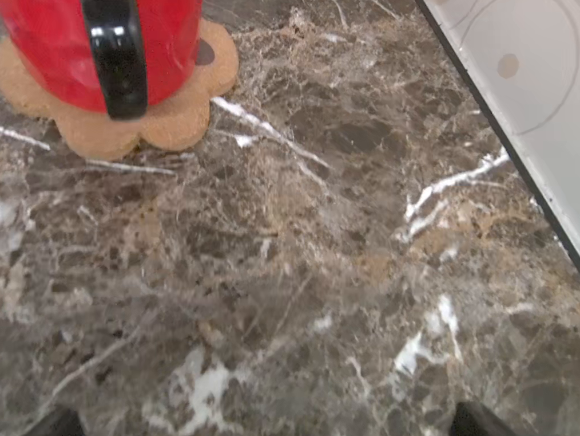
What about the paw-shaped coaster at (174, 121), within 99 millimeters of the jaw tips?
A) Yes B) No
B

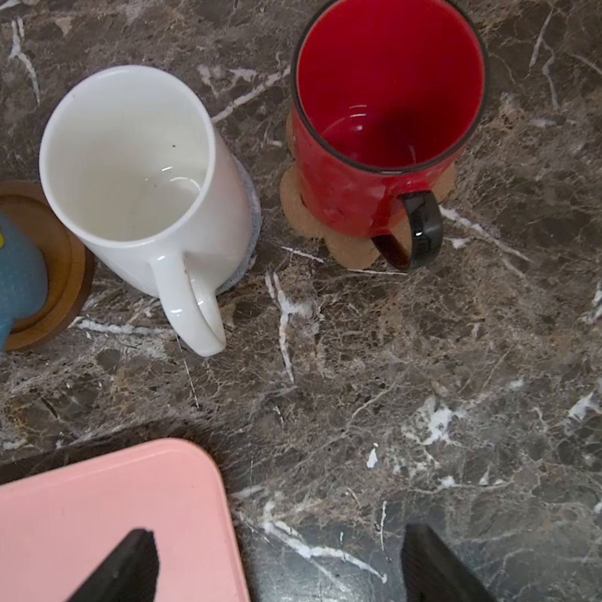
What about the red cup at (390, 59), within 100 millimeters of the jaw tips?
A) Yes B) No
B

